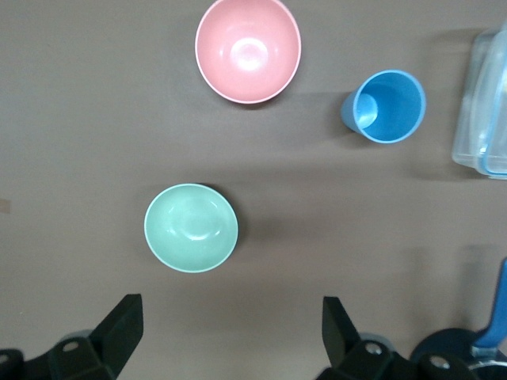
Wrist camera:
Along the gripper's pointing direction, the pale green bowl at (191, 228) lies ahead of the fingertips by thirty-three centimetres.
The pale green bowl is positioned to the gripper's left.
